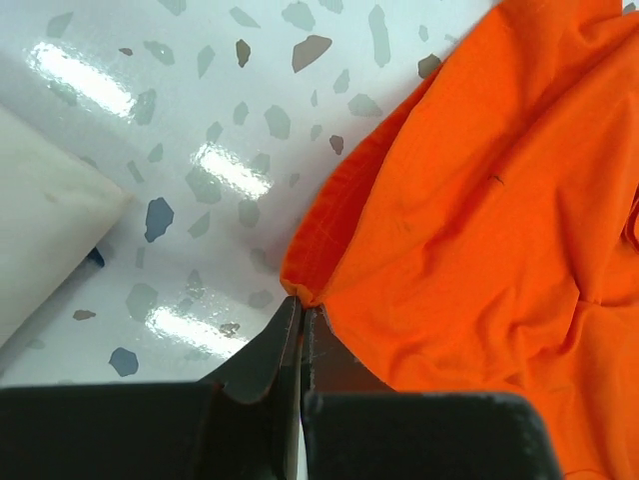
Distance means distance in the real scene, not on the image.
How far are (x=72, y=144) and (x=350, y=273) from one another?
5.81 inches

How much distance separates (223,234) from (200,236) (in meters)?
0.012

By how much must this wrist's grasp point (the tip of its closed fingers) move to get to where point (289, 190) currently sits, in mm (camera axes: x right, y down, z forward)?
(-12, -53, 65)

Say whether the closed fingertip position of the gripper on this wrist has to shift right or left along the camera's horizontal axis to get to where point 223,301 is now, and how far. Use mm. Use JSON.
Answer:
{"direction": "left", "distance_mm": 47}

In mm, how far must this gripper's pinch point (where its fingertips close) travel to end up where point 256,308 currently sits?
76

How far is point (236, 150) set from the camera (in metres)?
0.198

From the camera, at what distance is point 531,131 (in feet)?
0.886

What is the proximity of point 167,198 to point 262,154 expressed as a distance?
0.172 ft

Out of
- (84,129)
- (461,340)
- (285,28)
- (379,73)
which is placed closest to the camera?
(84,129)

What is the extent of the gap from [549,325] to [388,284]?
154 mm

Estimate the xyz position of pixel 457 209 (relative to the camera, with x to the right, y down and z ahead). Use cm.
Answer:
(8.9, -2.3, 26.2)

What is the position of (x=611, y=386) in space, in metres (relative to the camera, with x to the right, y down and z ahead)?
(0.246, 0.123, 0.332)

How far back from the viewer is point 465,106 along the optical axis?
0.249 meters

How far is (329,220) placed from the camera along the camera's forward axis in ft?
0.693

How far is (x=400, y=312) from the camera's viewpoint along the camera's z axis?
25.1cm

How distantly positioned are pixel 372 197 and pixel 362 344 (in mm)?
90

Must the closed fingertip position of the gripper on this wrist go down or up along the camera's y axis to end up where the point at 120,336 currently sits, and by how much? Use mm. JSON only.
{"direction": "down", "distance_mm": 21}

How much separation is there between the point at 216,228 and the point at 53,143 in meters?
0.083

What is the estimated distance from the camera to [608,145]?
28.6 cm

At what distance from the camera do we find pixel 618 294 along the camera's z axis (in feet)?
1.117

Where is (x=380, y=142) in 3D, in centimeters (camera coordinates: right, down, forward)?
(3.2, -5.8, 22.6)

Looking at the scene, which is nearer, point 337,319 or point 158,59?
point 158,59

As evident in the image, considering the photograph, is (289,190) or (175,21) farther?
(289,190)

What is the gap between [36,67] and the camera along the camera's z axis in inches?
6.22

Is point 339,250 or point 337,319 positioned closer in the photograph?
point 339,250

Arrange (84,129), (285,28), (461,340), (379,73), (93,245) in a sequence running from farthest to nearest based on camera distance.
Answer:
(461,340), (379,73), (285,28), (84,129), (93,245)

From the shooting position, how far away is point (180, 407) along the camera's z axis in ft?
0.106
